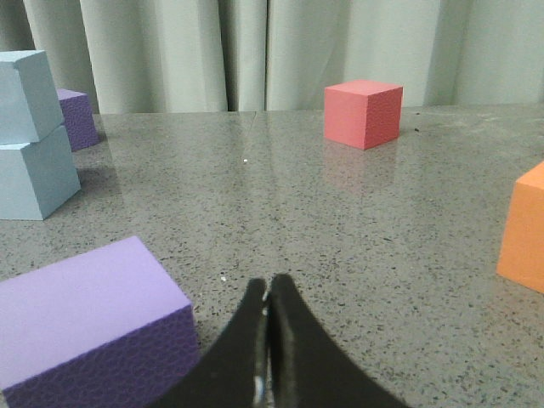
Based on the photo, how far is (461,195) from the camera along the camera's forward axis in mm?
350

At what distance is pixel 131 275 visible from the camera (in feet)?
0.554

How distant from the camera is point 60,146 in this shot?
0.364 metres

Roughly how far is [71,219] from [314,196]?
7.87 inches

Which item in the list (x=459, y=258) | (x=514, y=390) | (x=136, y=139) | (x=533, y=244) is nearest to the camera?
(x=514, y=390)

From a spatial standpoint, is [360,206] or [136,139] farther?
[136,139]

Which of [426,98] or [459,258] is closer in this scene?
[459,258]

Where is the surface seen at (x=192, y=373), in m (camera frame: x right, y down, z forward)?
(-0.013, 0.030, 0.070)

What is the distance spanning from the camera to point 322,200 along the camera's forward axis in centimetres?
35.1

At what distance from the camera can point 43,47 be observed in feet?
2.002

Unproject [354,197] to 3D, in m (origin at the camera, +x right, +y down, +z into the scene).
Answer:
(0.072, 0.003, 0.354)

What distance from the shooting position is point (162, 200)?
1.194ft

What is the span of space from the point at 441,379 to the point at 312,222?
0.150m

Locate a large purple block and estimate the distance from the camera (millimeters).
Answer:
(86,326), 144 millimeters

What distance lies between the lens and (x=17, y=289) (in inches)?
6.45

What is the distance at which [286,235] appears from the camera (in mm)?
302

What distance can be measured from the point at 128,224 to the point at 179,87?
0.353 m

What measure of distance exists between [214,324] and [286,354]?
0.157 metres
